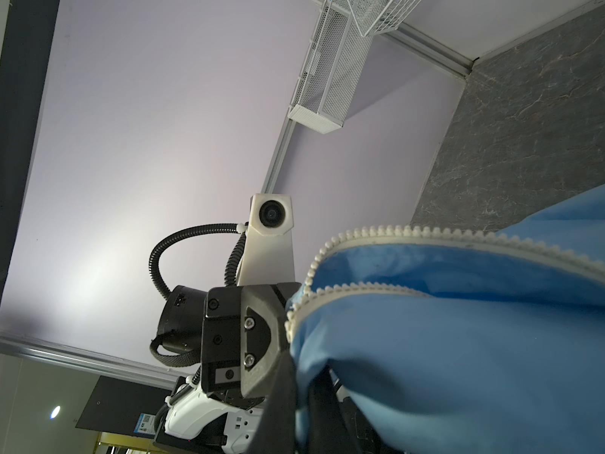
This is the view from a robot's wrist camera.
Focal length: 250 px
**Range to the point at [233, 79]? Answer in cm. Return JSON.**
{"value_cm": 60.4}

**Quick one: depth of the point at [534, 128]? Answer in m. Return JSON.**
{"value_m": 0.422}

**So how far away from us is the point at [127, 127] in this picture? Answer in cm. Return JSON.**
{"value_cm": 59.9}

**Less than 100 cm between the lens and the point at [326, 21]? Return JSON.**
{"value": true}

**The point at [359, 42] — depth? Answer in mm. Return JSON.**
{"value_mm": 478}

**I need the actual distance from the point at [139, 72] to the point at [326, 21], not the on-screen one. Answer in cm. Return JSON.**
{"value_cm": 44.6}

